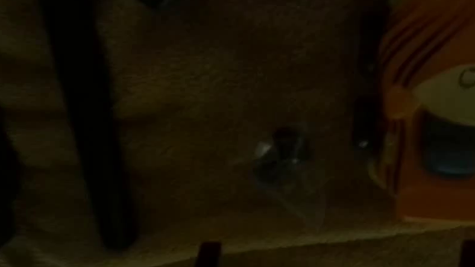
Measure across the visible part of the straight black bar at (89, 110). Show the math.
Physical size ≈ 2.5 cm
Endpoints: (67, 116), (113, 104)
Size in pixels = √((113 - 67)² + (116 - 104)²) = 48 px
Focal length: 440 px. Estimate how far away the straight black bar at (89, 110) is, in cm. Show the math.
Distance = focal length · physical size / size in pixels = 440 · 2.5 / 48 = 22.9 cm
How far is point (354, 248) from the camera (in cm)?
28.2
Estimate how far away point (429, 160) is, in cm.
20.1
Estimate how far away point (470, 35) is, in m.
0.17
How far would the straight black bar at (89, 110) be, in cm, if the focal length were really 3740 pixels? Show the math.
Distance = focal length · physical size / size in pixels = 3740 · 2.5 / 48 = 194.8 cm
